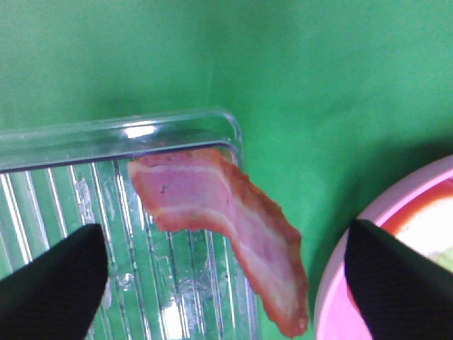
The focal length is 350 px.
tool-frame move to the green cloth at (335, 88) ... right: 2.4 in, then up: 1.5 in, then forward: 3.4 in
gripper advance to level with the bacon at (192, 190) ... 2.6 in
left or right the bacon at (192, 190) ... left
